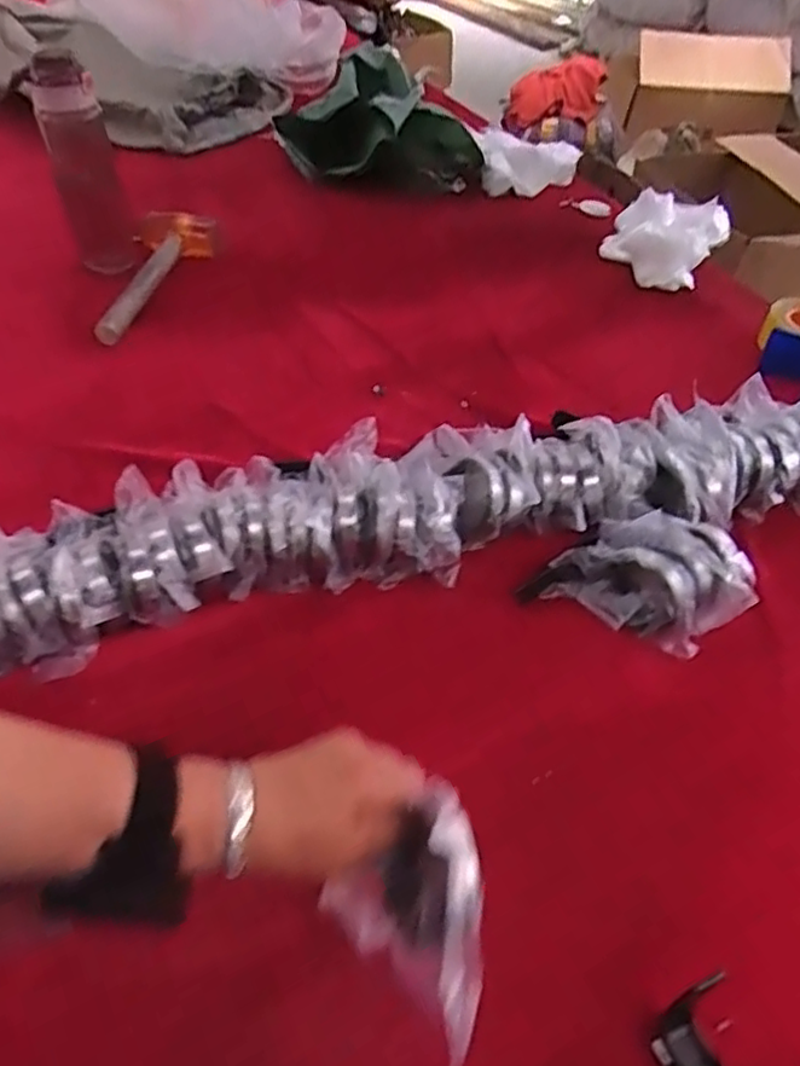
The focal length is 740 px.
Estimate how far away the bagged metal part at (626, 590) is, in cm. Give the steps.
Endpoints: (517, 593), (757, 601)
Physical size ≈ 20.3 cm
Size in the image = sqrt((757 - 517)^2 + (601 - 593)^2) = 240 px
Distance = focal length * physical size / size in the image = 740 * 20.3 / 240 = 62.6 cm
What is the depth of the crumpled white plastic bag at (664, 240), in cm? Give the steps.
Endpoints: (713, 198), (648, 289)
Physical size ≈ 16.9 cm
Size in the image = sqrt((713 - 648)^2 + (289 - 198)^2) = 112 px
Distance = focal length * physical size / size in the image = 740 * 16.9 / 112 = 111.7 cm
